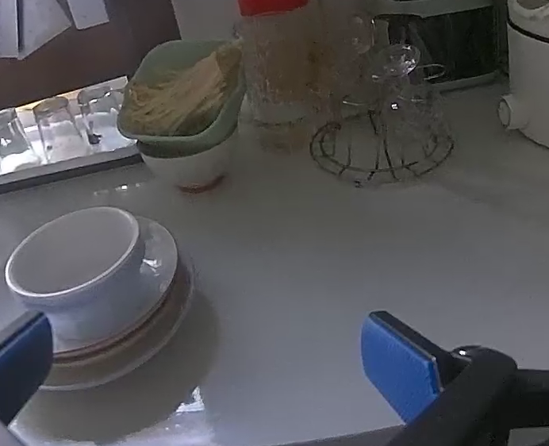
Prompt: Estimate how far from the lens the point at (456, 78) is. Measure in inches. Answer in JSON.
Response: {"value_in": 29.7}

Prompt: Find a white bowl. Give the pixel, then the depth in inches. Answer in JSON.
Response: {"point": [75, 263], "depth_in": 19.5}

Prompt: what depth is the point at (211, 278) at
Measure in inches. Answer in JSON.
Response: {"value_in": 21.1}

